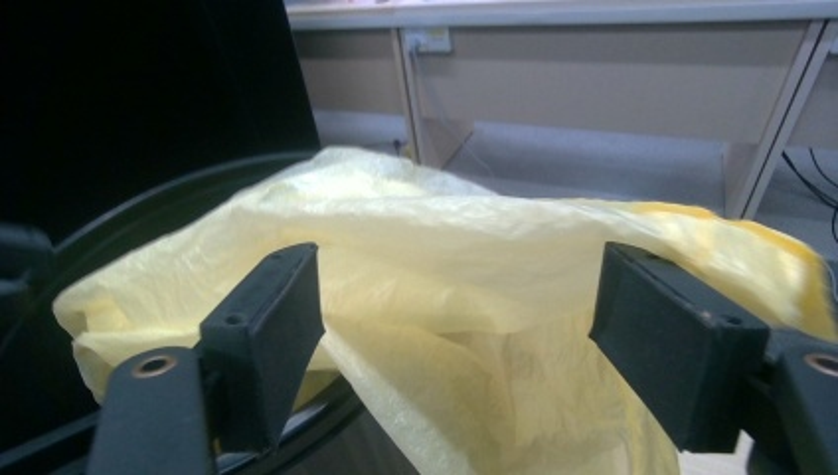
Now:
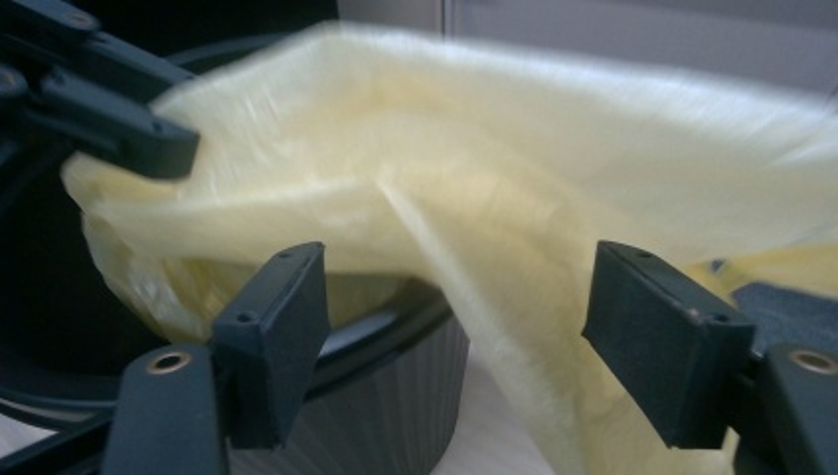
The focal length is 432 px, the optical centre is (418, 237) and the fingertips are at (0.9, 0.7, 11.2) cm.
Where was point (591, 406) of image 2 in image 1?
[506, 455]
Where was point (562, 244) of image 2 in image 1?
[463, 320]
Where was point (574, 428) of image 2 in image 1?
out of view
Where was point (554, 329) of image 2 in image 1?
[449, 397]
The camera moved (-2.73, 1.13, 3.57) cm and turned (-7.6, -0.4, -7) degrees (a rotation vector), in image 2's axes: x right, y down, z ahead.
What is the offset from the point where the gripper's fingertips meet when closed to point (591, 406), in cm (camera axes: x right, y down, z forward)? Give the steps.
In image 1: (506, 455)
Lens distortion: small
Corrected for the turn = (506, 455) rotated by (7.6, 0.4, 7) degrees = (482, 396)
Parallax in x = 482 − 591 = -109 px
Pixels from centre = 482 − 418 = 64 px
Depth = (focal length × move right − pixels from centre × move ahead) / parallax = (432 × (-2.73) − 64 × 3.57) / (-109) = (-1179.36 − 228.48) / (-109) = -1407.84 / (-109) = 12.9 cm
Right of the camera = (x − centre x) × depth / focal length = (591 − 418) × 12.9 / 432 = 5.2 cm
Down from the camera = (y − centre y) × depth / focal length = (406 − 237) × 12.9 / 432 = 5.0 cm
From the fingertips = (right, down, depth) − fingertips = (5.2, 5.0, 12.9) − (0.9, 0.7, 11.2) = (4.3, 4.3, 1.7) cm
Is that point where the fingertips would close? no
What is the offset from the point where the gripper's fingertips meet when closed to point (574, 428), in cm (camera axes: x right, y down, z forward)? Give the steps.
In image 1: out of view, so can't triangulate
Depth by eye ≈ 12.1 cm
Right of the camera = (x − centre x) × depth / focal length = (574 − 418) × 12.1 / 432 = 4.4 cm
Down from the camera = (y − centre y) × depth / focal length = (428 − 237) × 12.1 / 432 = 5.3 cm
From the fingertips = (right, down, depth) − fingertips = (4.4, 5.3, 12.1) − (0.9, 0.7, 11.2) = (3.5, 4.6, 0.9) cm
Is that point where the fingertips would close? no
